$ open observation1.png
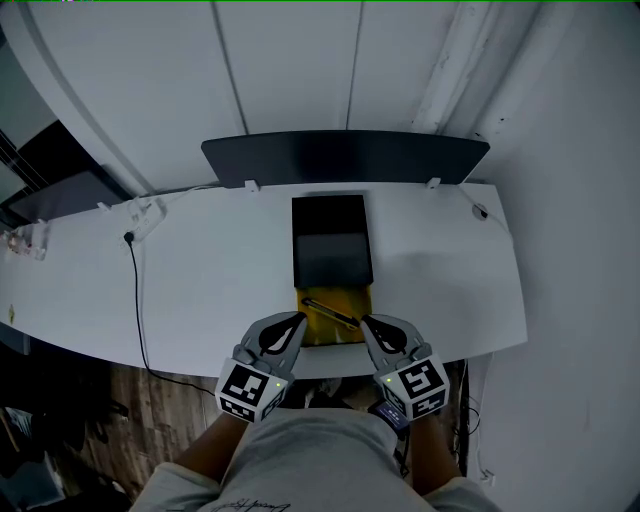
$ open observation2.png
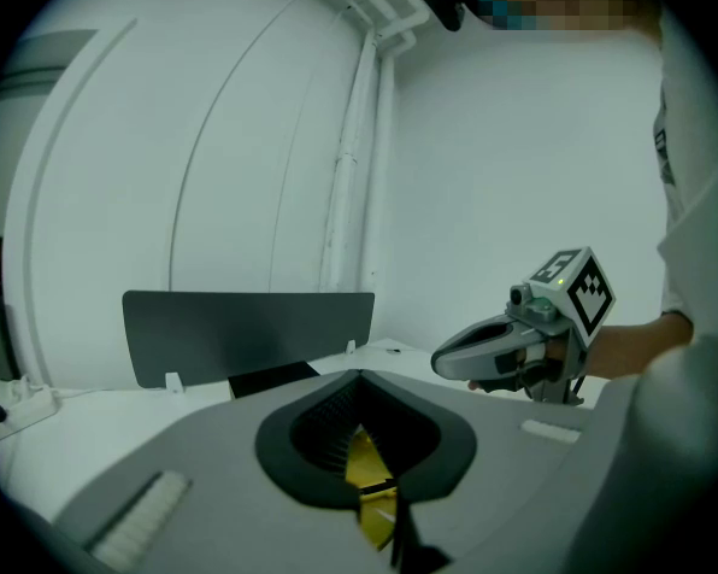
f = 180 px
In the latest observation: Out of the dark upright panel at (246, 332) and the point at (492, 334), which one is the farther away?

the dark upright panel at (246, 332)

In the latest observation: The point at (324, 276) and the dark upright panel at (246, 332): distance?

349 mm

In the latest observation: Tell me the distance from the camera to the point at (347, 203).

655 mm

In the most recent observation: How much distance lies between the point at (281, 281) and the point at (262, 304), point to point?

179 mm

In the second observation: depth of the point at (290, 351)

543 mm

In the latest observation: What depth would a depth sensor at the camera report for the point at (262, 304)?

451 mm

